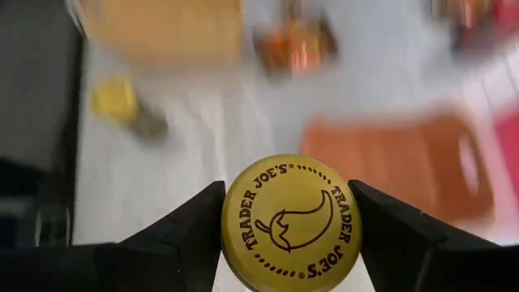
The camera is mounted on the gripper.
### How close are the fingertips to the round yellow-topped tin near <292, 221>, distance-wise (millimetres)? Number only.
21

